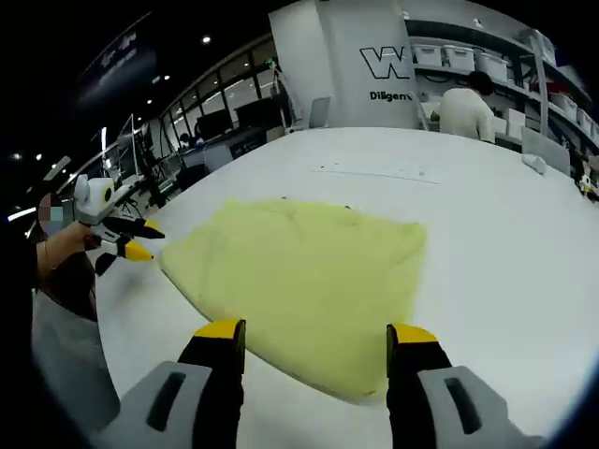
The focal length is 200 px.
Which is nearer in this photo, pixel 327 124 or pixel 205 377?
pixel 205 377

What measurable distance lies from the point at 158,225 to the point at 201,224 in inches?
7.77

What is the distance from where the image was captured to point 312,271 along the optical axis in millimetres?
202

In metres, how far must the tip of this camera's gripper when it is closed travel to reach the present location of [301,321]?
0.044

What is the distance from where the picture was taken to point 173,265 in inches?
10.14

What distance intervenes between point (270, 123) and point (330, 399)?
274.5 centimetres

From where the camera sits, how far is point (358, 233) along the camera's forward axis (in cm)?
23.5

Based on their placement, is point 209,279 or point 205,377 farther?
point 209,279

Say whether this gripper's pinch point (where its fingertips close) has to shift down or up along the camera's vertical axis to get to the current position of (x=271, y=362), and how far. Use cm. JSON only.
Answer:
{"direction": "down", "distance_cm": 5.0}

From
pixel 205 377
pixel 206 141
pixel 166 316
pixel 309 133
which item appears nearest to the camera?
pixel 205 377

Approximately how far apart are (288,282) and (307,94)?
2508 mm

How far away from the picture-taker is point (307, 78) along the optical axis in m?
1.845

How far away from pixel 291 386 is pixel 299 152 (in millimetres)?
623

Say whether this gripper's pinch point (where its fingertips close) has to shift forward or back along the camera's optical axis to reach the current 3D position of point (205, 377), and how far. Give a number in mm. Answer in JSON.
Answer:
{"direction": "back", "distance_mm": 77}

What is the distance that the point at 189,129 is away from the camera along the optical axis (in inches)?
157.12

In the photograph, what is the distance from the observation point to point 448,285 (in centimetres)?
15.5

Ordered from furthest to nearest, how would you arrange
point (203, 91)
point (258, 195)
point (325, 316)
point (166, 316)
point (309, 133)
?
1. point (203, 91)
2. point (309, 133)
3. point (258, 195)
4. point (166, 316)
5. point (325, 316)

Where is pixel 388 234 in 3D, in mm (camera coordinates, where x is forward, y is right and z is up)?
(222, 94, 0)

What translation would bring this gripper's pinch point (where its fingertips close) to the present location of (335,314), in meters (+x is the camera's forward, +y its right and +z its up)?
(0.033, 0.011, -0.015)

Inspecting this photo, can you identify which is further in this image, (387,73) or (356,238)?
(387,73)

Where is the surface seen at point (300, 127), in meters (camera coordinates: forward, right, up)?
(2.253, -0.115, 1.356)

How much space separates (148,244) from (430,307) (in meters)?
0.523

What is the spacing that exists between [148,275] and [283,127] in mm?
2560

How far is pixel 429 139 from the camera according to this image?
1.881 ft

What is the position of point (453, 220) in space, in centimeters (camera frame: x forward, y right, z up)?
(22.5, 20.3, 1.9)

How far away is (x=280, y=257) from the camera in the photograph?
229 mm

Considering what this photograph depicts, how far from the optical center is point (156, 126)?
3730mm
